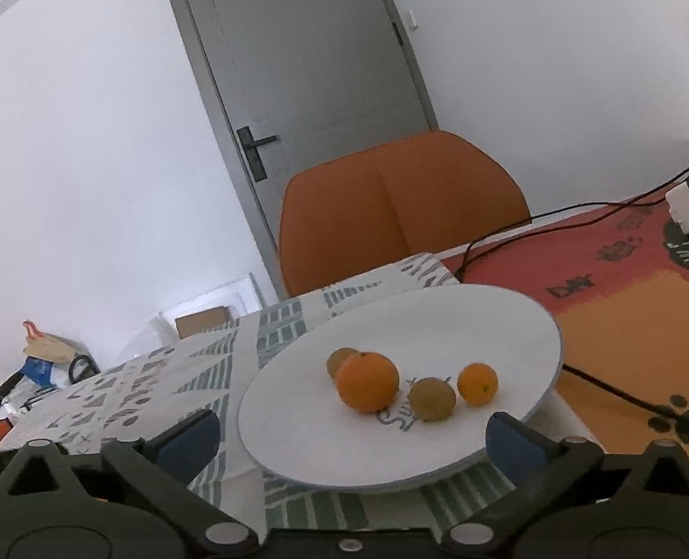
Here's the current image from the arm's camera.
- Guess how far the spot at pixel (190, 149) is from the lens. Measure in m.
= 1.61
- what depth is the spot at pixel (122, 16) at
Measure in m.
= 1.40
- Any idea how far the spot at pixel (414, 348) is from the spot at pixel (122, 16)? Measure in m.
= 1.97
